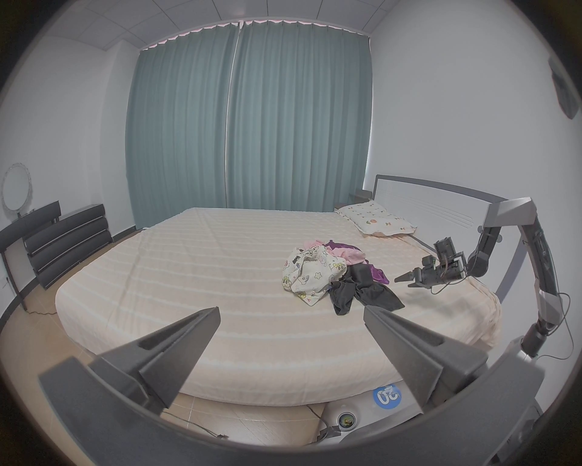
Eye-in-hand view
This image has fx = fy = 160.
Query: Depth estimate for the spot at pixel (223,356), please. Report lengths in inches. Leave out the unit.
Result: 11
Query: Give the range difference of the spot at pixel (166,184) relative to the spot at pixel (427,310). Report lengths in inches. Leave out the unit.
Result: 52
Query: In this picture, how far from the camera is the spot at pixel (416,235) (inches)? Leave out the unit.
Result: 38
